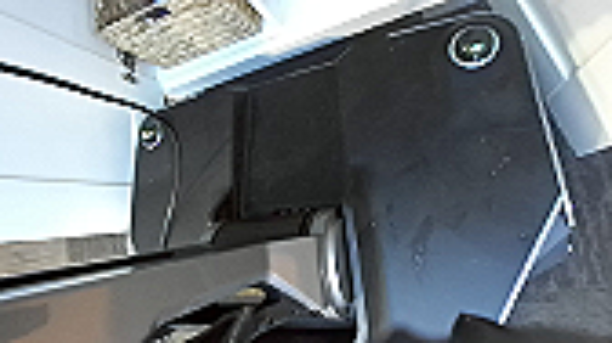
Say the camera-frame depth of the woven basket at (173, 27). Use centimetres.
64.3 cm
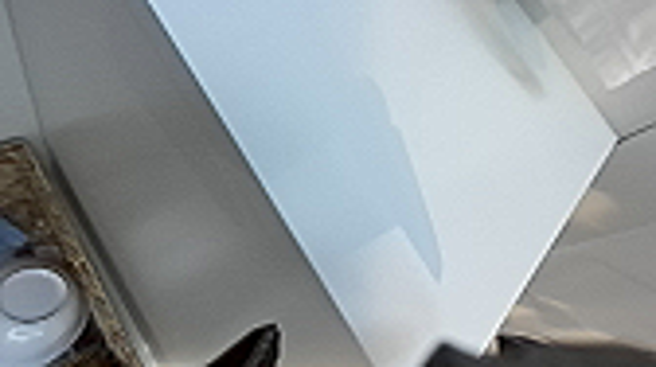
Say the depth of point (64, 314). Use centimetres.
57.4 cm
